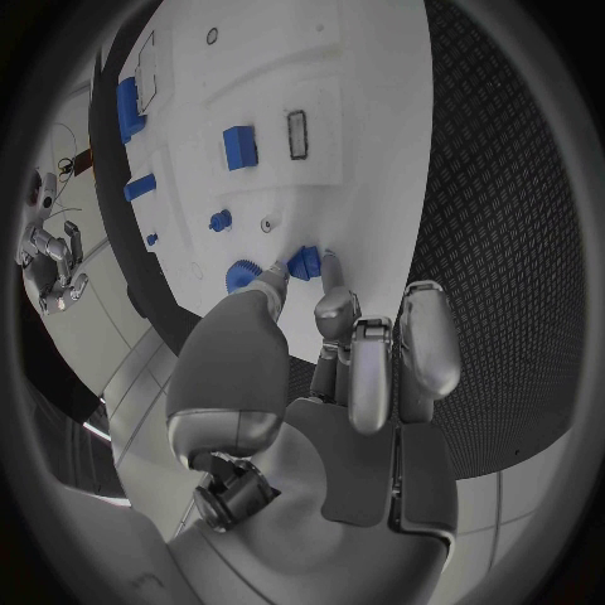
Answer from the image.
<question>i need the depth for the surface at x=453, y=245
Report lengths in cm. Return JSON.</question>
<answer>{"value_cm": 8.6}</answer>
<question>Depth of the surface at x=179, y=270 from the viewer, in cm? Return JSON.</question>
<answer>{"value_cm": 22.3}</answer>
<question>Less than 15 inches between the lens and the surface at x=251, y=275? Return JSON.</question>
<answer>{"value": true}</answer>
